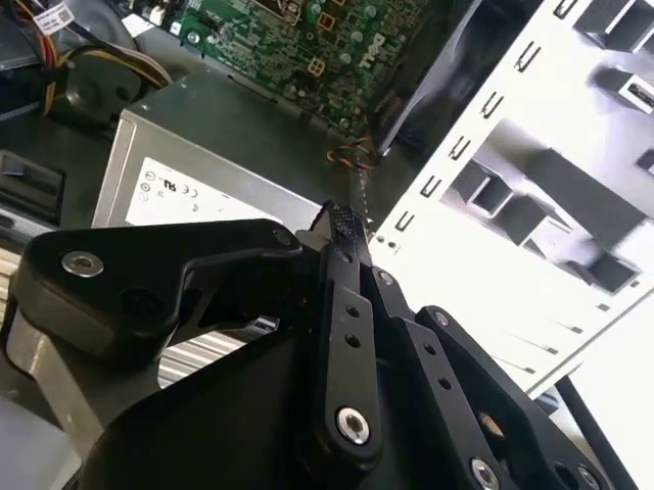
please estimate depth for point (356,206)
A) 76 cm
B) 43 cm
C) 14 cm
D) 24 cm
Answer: D)
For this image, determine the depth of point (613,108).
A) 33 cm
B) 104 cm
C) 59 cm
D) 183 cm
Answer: A)
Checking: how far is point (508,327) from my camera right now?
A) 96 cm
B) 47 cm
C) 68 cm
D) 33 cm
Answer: B)
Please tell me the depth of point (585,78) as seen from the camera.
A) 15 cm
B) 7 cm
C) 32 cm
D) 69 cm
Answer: C)
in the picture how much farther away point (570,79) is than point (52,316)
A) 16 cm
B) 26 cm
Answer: B)
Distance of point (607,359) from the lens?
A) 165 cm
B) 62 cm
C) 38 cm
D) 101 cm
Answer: A)
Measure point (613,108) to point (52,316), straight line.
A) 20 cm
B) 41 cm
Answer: B)
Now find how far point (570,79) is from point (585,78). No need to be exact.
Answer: 1 cm
